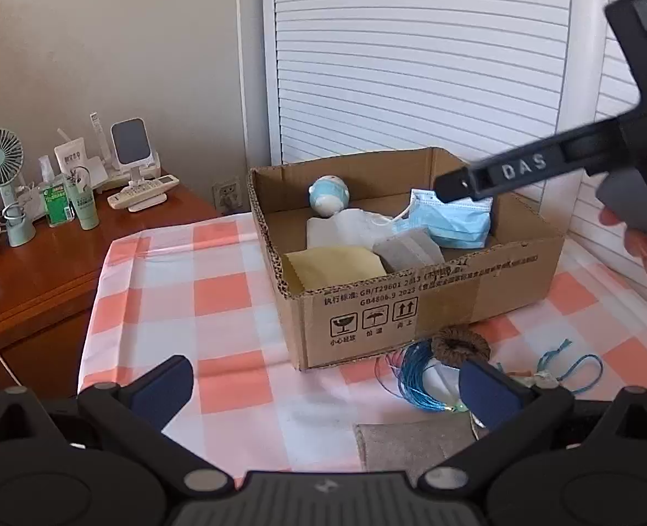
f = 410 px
The difference in camera distance, the spot at x=36, y=106 minus the spot at x=345, y=181, is 16.3 centimeters.
The spot at x=75, y=348 appears at a camera distance of 54.5 centimeters.
The real-world distance between the spot at x=36, y=106 and the spot at x=345, y=181 is approximately 70.2 centimeters.
